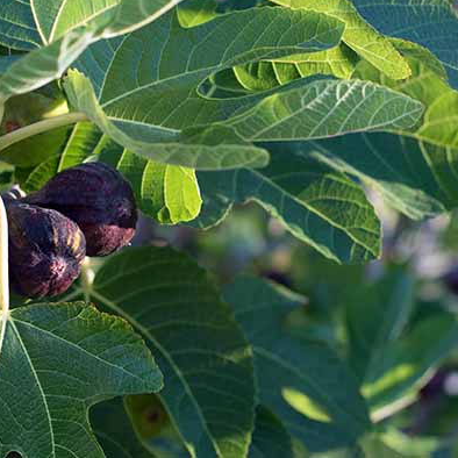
**Please determine how far apart the shaded leaf at (x=299, y=202) and the cluster of figs at (x=31, y=226) are.
(a) 0.20 metres
(b) 0.05 metres
(c) 0.10 metres
(d) 0.40 metres**
a

**which is deeper the shaded leaf at (x=299, y=202) or the ripe fig at (x=93, y=205)
(a) the ripe fig
(b) the shaded leaf**
b

**When you look at this photo, can you tell me which of the two, the cluster of figs at (x=31, y=226) or the green leaf at (x=428, y=157), is positioned farther away from the camera that took it?
(a) the cluster of figs
(b) the green leaf**
b

**Work out how far the fig stalk at (x=1, y=247) is from the camera's viewpoint.
(a) 0.68 metres
(b) 1.55 metres
(c) 1.03 metres**
a

